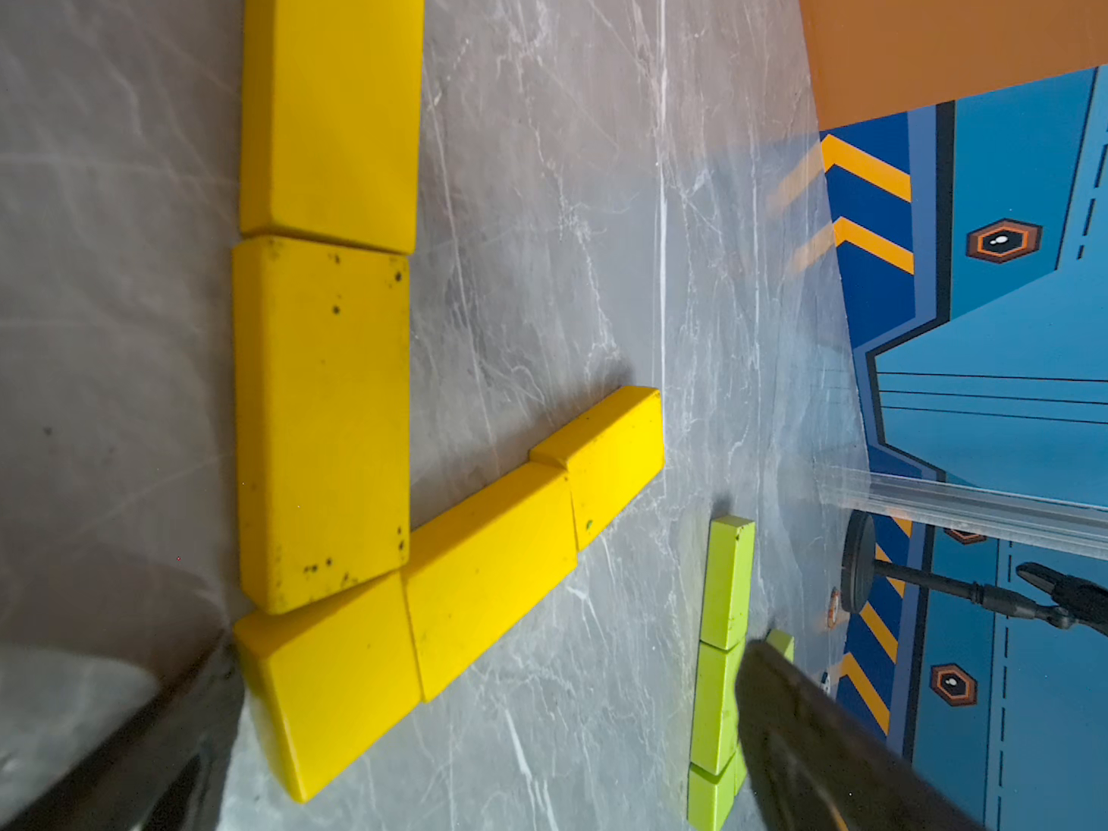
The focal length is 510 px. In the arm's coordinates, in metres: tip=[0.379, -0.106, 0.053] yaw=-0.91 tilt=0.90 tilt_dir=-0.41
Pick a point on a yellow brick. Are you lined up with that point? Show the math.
Yellow brick: pixel (330, 672)
Where the gripper would land if lowered vertically: (418, 626)
Error right in the picture ~ -0.021 m
Error up in the picture ~ 0.000 m
Picture right, in the arm's axes = (cos(yaw), sin(yaw)) = (cos(-0.91), sin(-0.91)) = (0.614, -0.790)
Picture up, in the arm's axes = (-sin(yaw), cos(yaw)) = (0.790, 0.614)
Move = error right * picture right + error up * picture up = -0.021 * (0.614, -0.790) + 0.000 * (0.790, 0.614) = (-0.013, 0.017) m
Goal = tip + move = (0.379, -0.106) + (-0.013, 0.017) = (0.366, -0.089) m
Distance to move = sqrt((-0.013)**2 + 0.017**2) = 0.021 m
Lined up (within 0.02 m)? 0.021 >= 0.02, so no
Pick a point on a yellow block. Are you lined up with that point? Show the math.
Yellow block: pixel (320, 299)
Where the gripper would land if lowered vertically: (418, 626)
Error right in the picture ~ -0.021 m
Error up in the picture ~ 0.064 m
Picture right, in the arm's axes = (cos(yaw), sin(yaw)) = (cos(-0.91), sin(-0.91)) = (0.614, -0.790)
Picture up, in the arm's axes = (-sin(yaw), cos(yaw)) = (0.790, 0.614)
Move = error right * picture right + error up * picture up = -0.021 * (0.614, -0.790) + 0.064 * (0.790, 0.614) = (0.038, 0.056) m
Goal = tip + move = (0.379, -0.106) + (0.038, 0.056) = (0.417, -0.050) m
Distance to move = sqrt(0.038**2 + 0.056**2) = 0.068 m
Lined up (within 0.02 m)? 0.068 >= 0.02, so no
